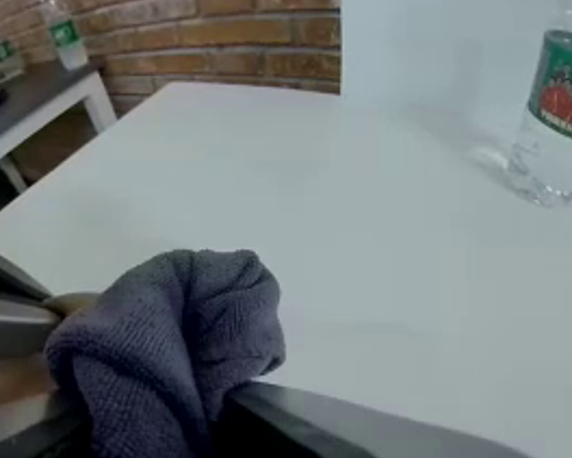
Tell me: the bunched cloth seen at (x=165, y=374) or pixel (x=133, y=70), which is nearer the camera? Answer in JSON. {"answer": "bunched cloth seen at (x=165, y=374)"}
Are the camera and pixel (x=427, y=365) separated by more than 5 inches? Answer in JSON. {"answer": true}
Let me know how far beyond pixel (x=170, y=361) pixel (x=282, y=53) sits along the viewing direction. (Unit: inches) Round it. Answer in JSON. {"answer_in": 18}
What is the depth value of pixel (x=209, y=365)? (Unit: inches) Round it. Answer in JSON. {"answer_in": 4}
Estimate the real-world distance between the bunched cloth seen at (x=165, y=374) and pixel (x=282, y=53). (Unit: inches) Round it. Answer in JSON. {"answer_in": 23}
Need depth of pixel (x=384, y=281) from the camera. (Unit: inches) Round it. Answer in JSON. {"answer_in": 8}
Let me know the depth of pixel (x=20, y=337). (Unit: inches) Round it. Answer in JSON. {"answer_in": 5}
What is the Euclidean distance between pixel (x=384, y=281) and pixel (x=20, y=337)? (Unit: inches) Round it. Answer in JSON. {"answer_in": 8}
